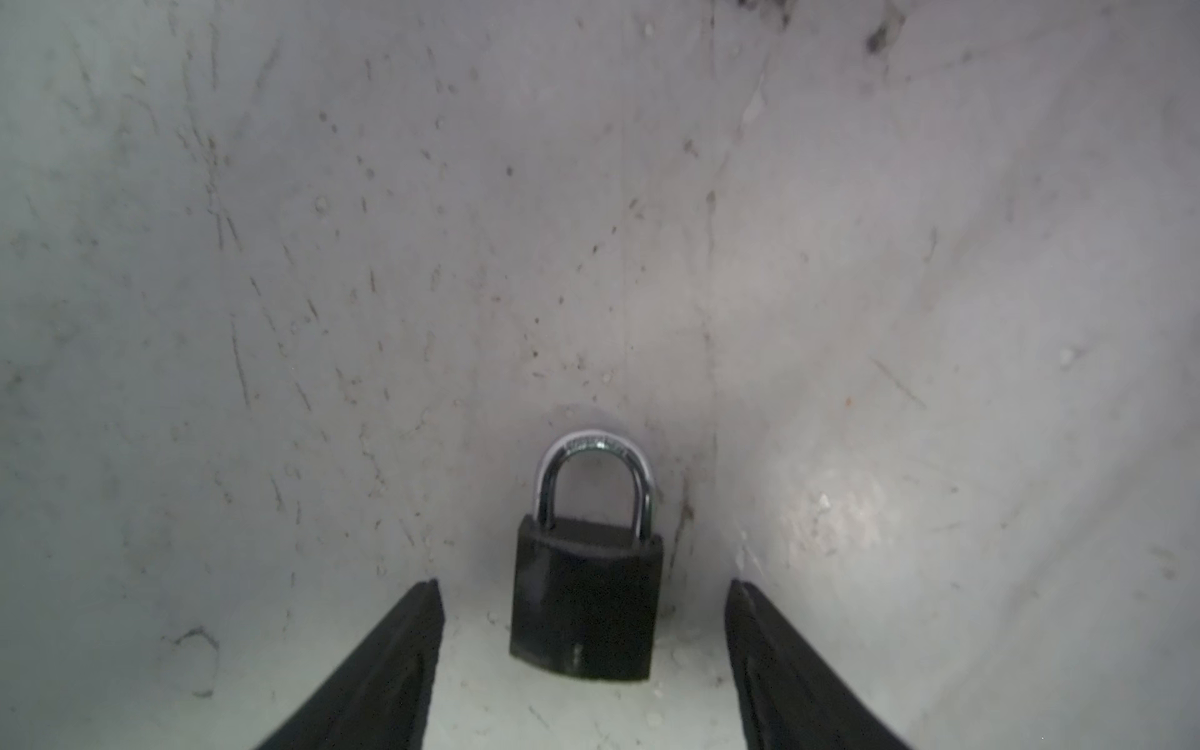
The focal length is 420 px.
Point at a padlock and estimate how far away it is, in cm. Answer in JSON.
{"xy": [589, 569], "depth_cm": 8.8}
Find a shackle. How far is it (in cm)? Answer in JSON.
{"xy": [581, 441], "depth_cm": 9.7}
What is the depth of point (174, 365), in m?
0.112
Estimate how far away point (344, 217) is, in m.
0.101
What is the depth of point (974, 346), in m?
0.084
